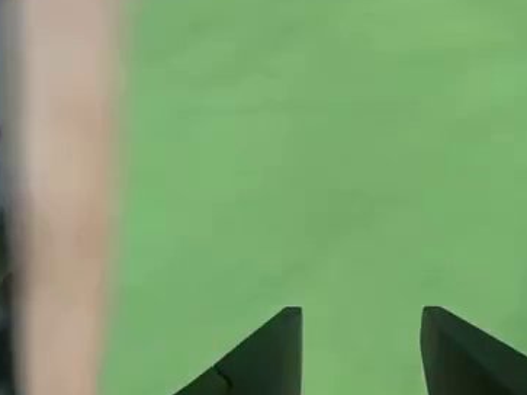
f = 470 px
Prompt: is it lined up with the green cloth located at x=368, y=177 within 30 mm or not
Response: yes

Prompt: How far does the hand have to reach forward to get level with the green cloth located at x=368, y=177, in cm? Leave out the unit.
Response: 16.3

